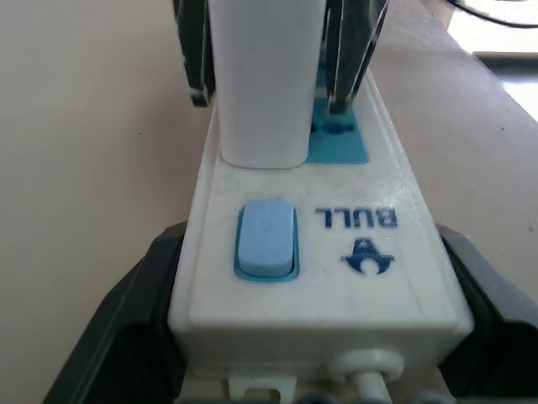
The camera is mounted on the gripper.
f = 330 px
is the blue switch seen at (266, 233) thinner than 0.9 inches across
Write 1 for yes and 0 for no.
1
